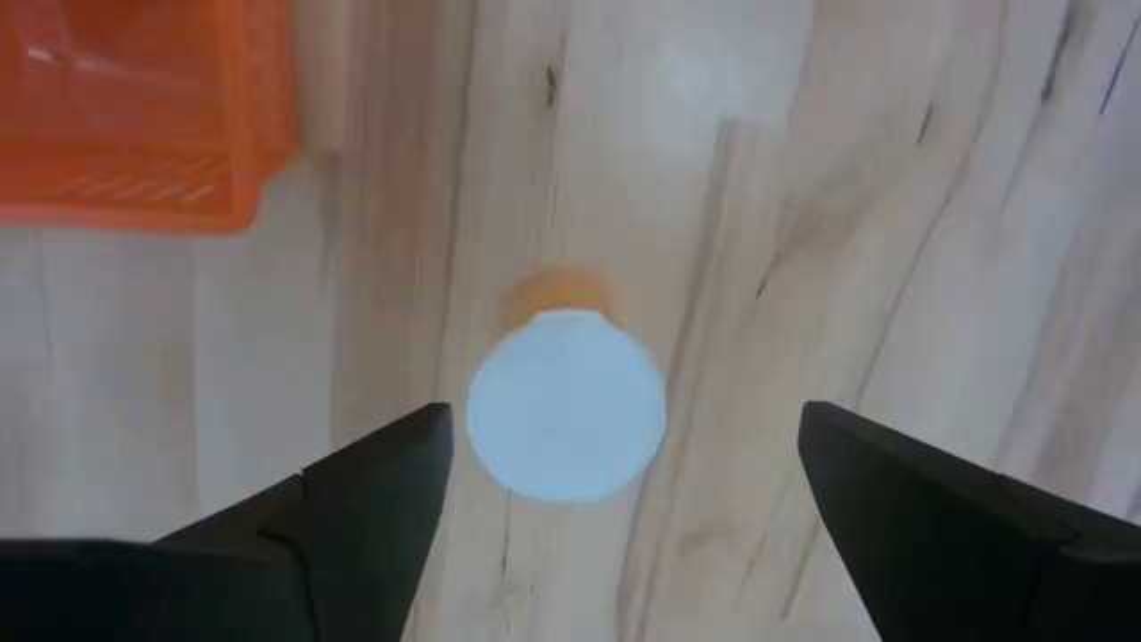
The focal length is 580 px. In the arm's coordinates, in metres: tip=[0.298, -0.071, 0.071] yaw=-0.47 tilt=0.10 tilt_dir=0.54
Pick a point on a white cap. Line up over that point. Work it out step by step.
White cap: at (567, 389)
Spot straight below the gripper: (616, 385)
Gap right in the picture: about -0.011 m
Gap up in the picture: about -0.001 m
Picture right, in the arm's axes = (cos(yaw), sin(yaw)) = (cos(-0.47), sin(-0.47)) = (0.892, -0.453)
Picture up, in the arm's axes = (-sin(yaw), cos(yaw)) = (0.453, 0.892)
Move = gap right * picture right + gap up * picture up = -0.011 * (0.892, -0.453) + (-0.001) * (0.453, 0.892) = (-0.010, 0.004) m
Goal = tip + move = (0.298, -0.071) + (-0.010, 0.004) = (0.288, -0.067) m
Distance to move = sqrt((-0.010)^2 + 0.004^2) = 0.011 m
Lined up before the move (within 0.02 m)? 0.011 < 0.02, so yes
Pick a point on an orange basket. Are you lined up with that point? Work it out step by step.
Orange basket: at (148, 113)
Spot straight below the gripper: (616, 385)
Gap right in the picture: about -0.129 m
Gap up in the picture: about 0.061 m
Picture right, in the arm's axes = (cos(yaw), sin(yaw)) = (cos(-0.47), sin(-0.47)) = (0.892, -0.453)
Picture up, in the arm's axes = (-sin(yaw), cos(yaw)) = (0.453, 0.892)
Move = gap right * picture right + gap up * picture up = -0.129 * (0.892, -0.453) + 0.061 * (0.453, 0.892) = (-0.087, 0.113) m
Goal = tip + move = (0.298, -0.071) + (-0.087, 0.113) = (0.211, 0.042) m
Distance to move = sqrt((-0.087)^2 + 0.113^2) = 0.143 m
Lined up (within 0.02 m)? 0.143 >= 0.02, so no
